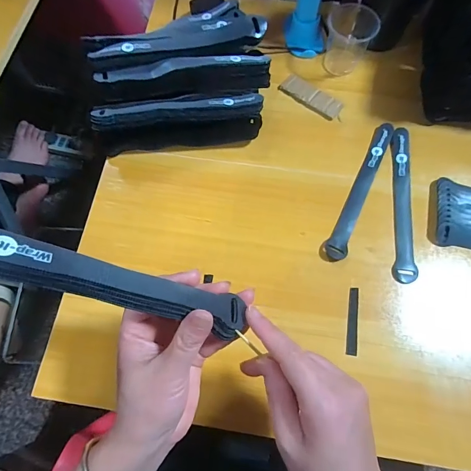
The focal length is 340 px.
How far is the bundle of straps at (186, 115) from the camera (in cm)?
41.9
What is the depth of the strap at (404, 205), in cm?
41.1
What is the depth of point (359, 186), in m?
0.410
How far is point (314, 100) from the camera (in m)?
0.466
